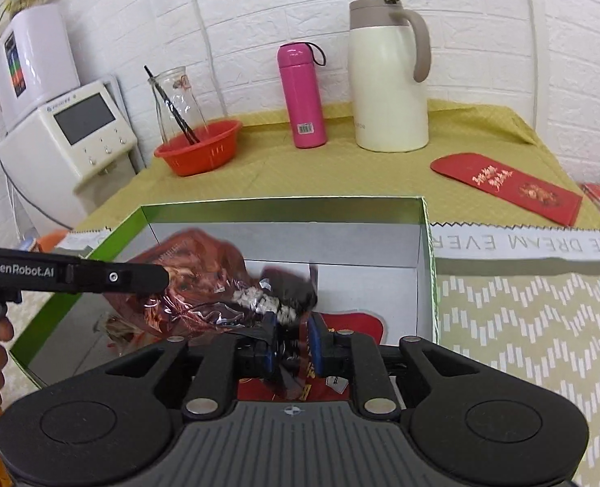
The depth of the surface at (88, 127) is 56.0 cm.
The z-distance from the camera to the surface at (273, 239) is 26.7 cm.
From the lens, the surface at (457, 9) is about 37.2 cm away.
